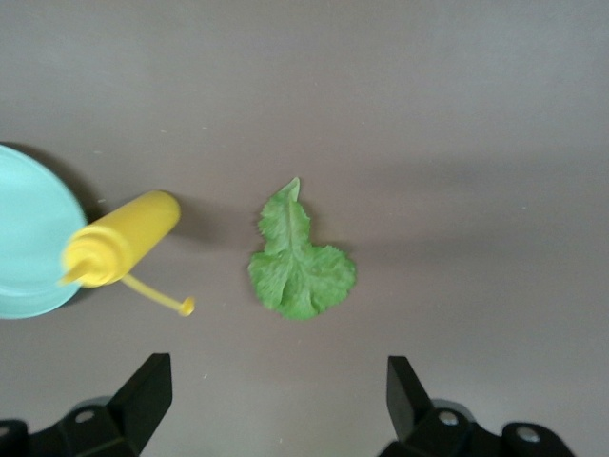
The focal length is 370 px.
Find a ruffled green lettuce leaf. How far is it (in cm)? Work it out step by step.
Position in the image: (296, 262)
Edge pixels: (260, 211), (325, 310)
Size in the image = √((325 - 260)² + (310 - 211)²) = 118 px
Physical size ≈ 14.4 cm
Depth = focal length × physical size / size in the image = 370 × 14.4 / 118 = 45.2 cm
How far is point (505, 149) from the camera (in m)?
0.40
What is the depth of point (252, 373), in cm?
48.2
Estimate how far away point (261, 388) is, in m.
0.49
